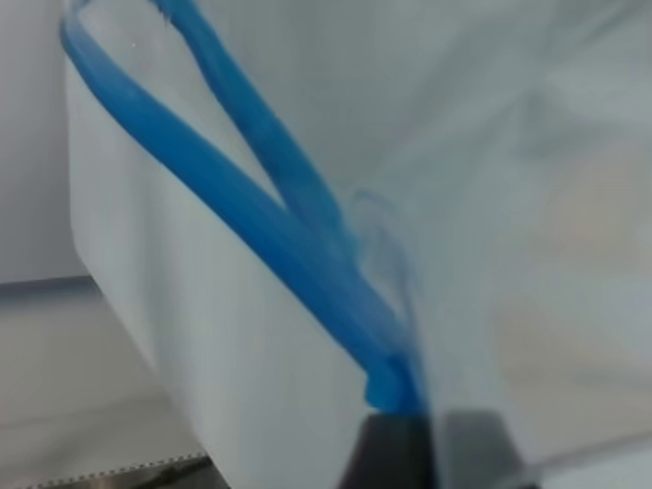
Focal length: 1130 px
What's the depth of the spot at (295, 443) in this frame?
0.481 meters, roughly.
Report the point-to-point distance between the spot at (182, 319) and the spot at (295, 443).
0.146 meters
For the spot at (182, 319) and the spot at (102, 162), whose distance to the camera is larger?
The spot at (102, 162), by depth.
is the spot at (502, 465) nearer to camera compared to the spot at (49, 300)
yep
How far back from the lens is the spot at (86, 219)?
I'd estimate 0.782 meters.
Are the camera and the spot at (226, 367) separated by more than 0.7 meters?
nope
